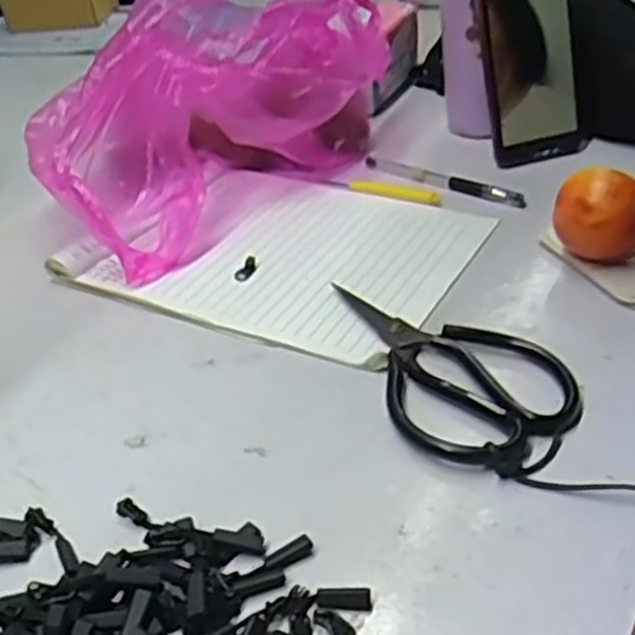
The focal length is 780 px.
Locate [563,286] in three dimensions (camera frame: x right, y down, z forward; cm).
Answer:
(16.0, -1.9, 51.0)

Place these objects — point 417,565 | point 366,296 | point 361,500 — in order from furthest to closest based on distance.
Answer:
1. point 366,296
2. point 361,500
3. point 417,565

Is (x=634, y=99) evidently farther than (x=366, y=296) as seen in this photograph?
Yes

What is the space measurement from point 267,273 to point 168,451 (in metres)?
0.174

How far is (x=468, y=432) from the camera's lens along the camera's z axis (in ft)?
1.381

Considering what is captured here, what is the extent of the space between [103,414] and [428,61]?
514 mm

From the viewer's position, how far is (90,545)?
377mm

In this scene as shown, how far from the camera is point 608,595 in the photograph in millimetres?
325

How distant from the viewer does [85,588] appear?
33.1cm

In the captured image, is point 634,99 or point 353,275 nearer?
point 353,275

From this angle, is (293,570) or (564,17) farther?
(564,17)

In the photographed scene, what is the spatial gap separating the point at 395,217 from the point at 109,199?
209 millimetres

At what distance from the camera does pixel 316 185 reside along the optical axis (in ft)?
2.152

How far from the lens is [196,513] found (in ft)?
1.246

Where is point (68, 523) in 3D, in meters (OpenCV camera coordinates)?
(-0.125, 0.104, 0.389)

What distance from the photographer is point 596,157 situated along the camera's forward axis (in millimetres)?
665

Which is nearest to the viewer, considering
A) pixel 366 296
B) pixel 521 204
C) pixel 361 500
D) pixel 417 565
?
pixel 417 565

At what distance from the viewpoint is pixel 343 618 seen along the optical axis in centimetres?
32.8

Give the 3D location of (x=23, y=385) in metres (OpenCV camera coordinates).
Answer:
(-0.182, 0.043, 0.490)

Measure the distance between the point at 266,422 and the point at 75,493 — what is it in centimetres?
10.7

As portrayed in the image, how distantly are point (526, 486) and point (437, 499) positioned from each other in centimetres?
4.4

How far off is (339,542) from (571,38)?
45.9 cm

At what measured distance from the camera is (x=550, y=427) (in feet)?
1.318
